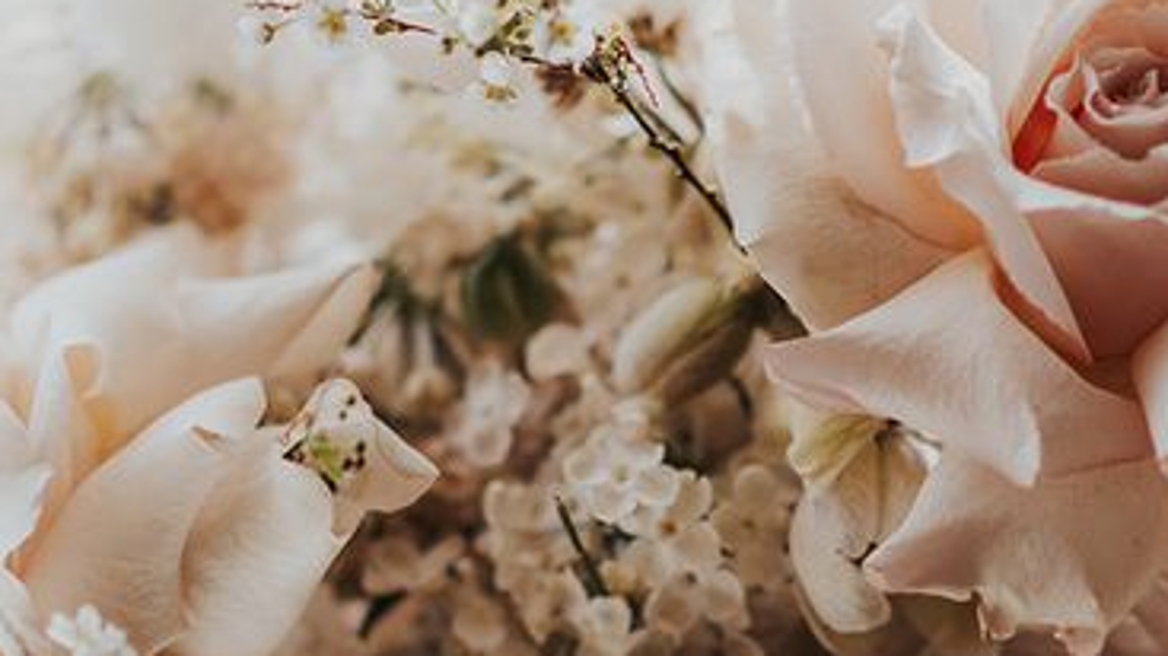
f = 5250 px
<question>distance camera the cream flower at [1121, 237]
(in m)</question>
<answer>0.602</answer>
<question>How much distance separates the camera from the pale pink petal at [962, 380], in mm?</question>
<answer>604</answer>
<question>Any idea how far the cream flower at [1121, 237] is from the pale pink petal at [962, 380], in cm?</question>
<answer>2.4</answer>
